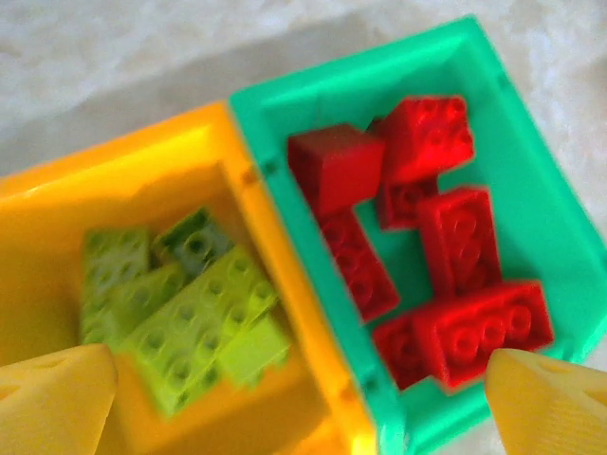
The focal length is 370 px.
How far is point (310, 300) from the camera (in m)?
0.139
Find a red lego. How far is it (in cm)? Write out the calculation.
Pixel: (336, 160)
Edge pixels: (328, 128), (353, 204)
Apparent size = √((353 − 328)² + (204 − 128)²) = 80 px
Actual size ≈ 4.0 cm
Distance = focal length × actual size ÷ apparent size = 370 × 4.0 ÷ 80 = 18.5 cm
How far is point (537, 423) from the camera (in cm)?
7.6
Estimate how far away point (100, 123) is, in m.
0.224
